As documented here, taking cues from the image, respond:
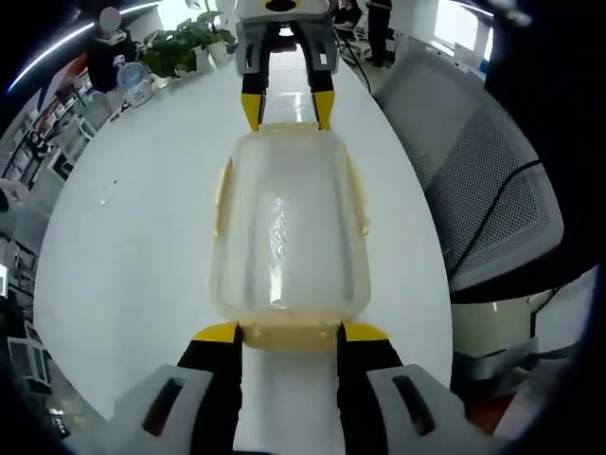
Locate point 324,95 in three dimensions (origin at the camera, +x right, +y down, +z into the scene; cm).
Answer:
(2.4, -12.9, 16.1)

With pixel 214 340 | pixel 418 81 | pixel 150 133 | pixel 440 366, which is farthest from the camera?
pixel 150 133

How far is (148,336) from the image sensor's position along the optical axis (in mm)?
175

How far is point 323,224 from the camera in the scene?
150mm

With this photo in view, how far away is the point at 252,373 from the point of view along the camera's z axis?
0.526 ft

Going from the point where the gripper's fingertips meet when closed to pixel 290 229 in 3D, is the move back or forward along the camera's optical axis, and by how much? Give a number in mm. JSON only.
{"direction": "forward", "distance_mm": 24}

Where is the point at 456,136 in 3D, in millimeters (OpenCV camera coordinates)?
(235, -140, 204)

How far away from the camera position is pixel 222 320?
186mm

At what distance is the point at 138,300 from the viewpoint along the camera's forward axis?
19.5 centimetres

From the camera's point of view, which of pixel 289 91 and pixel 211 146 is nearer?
pixel 211 146

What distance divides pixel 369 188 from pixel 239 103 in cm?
34.4

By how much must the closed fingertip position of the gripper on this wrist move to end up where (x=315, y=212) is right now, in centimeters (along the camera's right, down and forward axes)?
(1.5, -6.3, 2.9)

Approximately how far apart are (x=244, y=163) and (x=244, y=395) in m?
0.230

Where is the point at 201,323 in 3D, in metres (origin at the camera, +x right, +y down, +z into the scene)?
(-0.108, 0.103, 0.185)

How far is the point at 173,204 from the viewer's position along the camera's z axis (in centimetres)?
25.8

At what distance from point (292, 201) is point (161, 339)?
8.90 inches

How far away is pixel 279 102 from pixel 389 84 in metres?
0.246

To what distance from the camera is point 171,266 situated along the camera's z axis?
215mm

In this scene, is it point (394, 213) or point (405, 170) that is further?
point (405, 170)

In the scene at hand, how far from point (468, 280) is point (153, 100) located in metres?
1.024

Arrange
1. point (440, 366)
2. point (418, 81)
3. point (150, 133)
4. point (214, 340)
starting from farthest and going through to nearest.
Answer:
point (150, 133), point (418, 81), point (440, 366), point (214, 340)

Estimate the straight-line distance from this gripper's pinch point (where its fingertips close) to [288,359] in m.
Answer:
0.088

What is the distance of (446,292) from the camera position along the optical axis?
0.181m

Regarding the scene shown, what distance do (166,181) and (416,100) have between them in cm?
47.6

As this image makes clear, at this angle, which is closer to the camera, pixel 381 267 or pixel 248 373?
pixel 248 373

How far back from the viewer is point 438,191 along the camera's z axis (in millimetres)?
243

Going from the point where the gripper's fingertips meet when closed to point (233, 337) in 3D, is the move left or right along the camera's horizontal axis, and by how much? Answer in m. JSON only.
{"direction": "left", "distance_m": 0.031}
